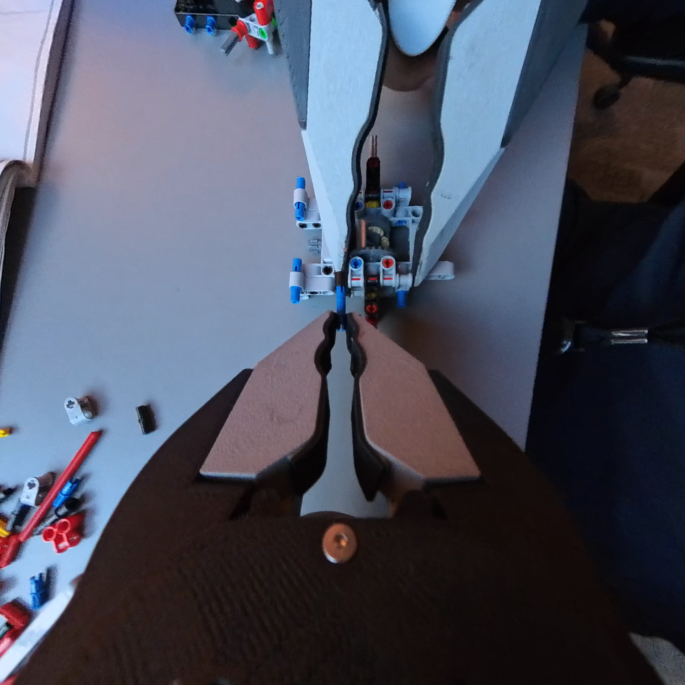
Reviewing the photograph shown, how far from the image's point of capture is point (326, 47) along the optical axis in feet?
0.324

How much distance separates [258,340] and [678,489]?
23.3cm

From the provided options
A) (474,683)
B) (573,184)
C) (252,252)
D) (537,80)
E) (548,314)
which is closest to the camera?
(474,683)

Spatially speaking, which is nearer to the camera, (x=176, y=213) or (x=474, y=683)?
(x=474, y=683)

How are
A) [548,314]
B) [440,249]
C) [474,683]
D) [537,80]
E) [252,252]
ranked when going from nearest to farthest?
[474,683] → [537,80] → [440,249] → [252,252] → [548,314]

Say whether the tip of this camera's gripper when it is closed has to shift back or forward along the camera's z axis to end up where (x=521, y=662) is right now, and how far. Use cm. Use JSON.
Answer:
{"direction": "back", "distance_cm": 11.4}

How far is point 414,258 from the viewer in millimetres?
144

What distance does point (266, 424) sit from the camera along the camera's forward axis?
0.251ft

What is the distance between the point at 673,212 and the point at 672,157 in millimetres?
1231

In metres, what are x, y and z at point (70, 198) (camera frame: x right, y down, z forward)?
(-0.180, -0.095, 0.190)

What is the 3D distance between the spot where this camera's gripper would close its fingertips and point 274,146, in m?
0.130

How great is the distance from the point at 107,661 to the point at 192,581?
11 millimetres

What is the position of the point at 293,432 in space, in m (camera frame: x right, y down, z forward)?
(-0.013, 0.023, 0.074)

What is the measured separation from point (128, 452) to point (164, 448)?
125 millimetres

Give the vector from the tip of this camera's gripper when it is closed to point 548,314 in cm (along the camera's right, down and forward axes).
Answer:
(16.1, -0.7, 7.2)

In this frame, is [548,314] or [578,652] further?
[548,314]

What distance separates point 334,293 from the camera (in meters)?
0.173

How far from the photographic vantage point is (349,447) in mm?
158

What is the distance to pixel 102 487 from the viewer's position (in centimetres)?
15.9

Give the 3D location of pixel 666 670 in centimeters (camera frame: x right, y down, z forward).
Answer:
(79.0, 79.9, 70.0)

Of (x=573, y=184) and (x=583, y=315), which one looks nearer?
(x=583, y=315)

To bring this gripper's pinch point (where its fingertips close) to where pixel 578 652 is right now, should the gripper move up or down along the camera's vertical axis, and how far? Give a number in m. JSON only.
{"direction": "down", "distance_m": 0.057}

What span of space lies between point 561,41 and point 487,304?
107 mm

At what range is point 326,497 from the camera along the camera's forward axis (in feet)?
0.506

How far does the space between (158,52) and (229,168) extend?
11.2 centimetres

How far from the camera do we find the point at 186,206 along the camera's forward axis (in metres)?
0.186

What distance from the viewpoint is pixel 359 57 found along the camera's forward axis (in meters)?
0.099
